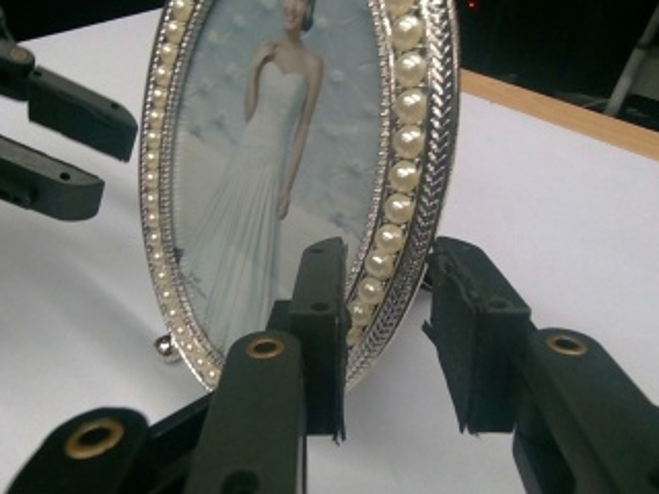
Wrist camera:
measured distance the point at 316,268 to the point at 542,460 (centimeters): 5.0
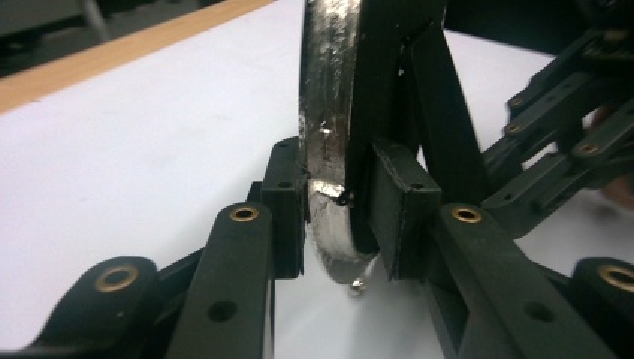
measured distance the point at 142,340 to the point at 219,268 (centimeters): 1.7
